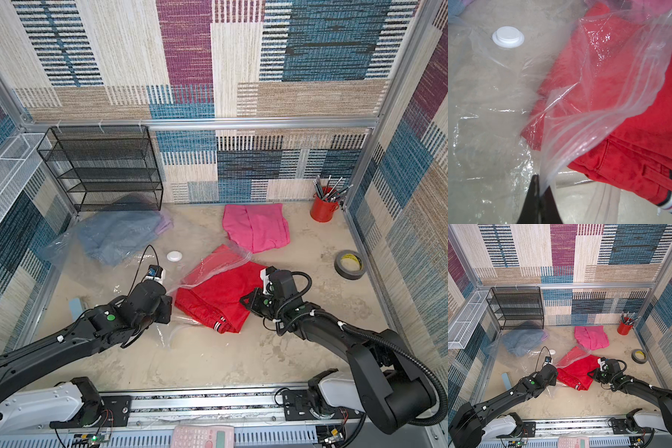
Point 462,192 has a depth from the camera of 16.2 cm.
By my estimate, point 535,193 is 7.6 cm from the camera.
The distance between the lens and point 506,25 is 26.0 cm.
Seen from the camera, of point 511,130 and point 548,192 the further one is point 511,130.
Point 594,167 appears at a camera distance of 16.6 cm.
The z-distance from the camera to point 449,188 is 15.9 cm.
